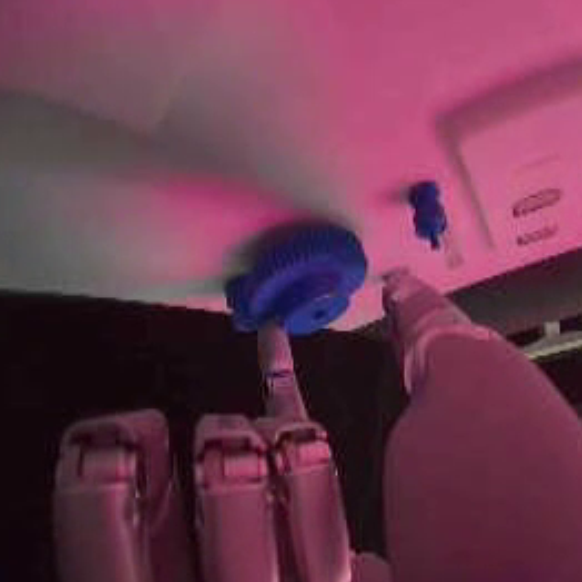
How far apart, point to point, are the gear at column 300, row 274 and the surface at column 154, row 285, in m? 0.079 metres
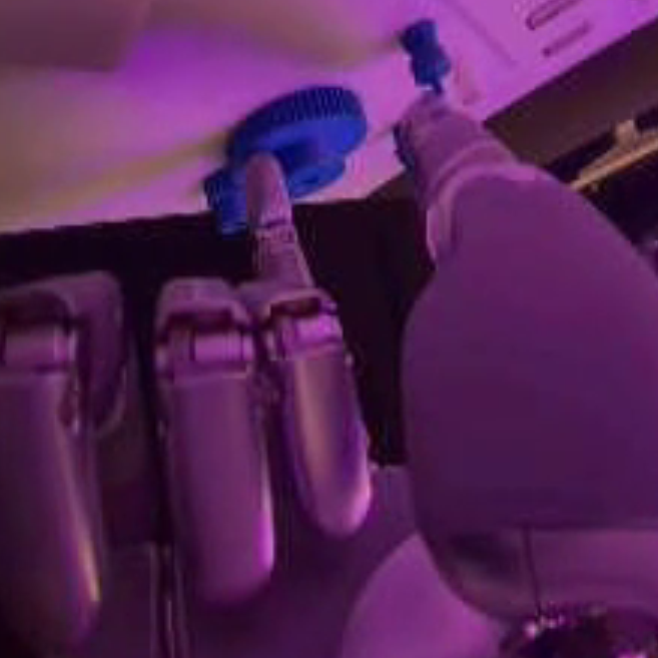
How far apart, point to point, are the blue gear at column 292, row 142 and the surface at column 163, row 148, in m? 0.049 metres
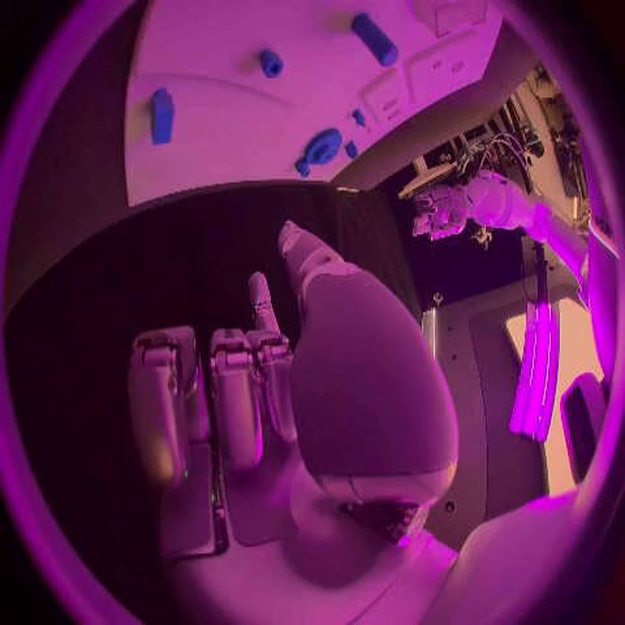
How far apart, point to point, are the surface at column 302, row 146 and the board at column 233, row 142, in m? 0.110 metres
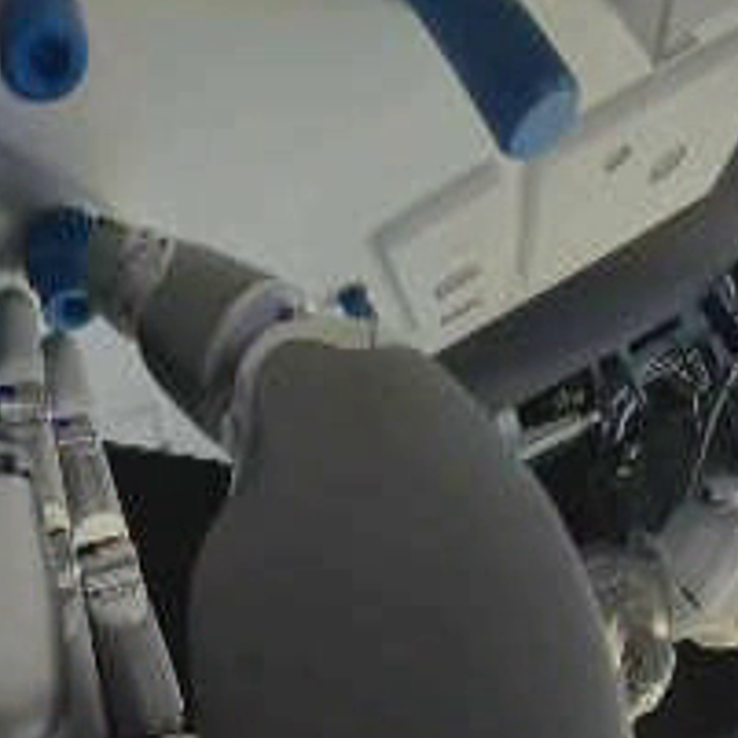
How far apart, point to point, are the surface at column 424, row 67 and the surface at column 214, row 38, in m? 0.055 metres
